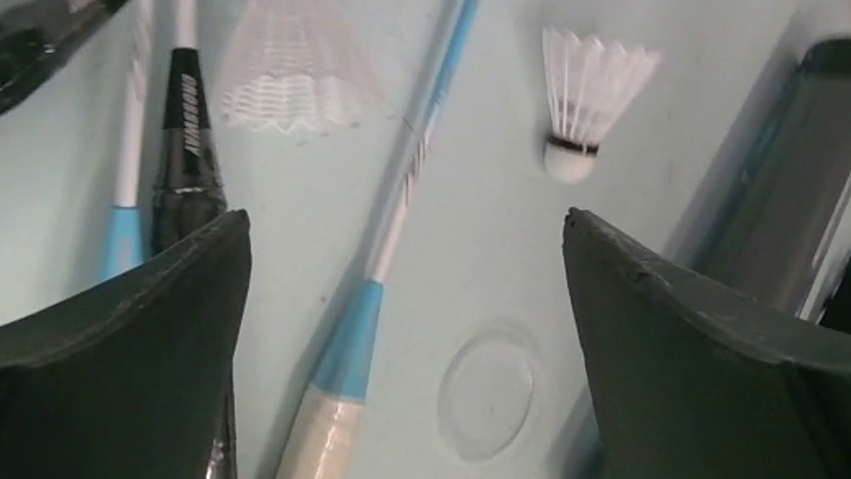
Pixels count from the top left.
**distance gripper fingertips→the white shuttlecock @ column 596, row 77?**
19.0 centimetres

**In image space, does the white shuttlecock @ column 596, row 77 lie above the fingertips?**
yes

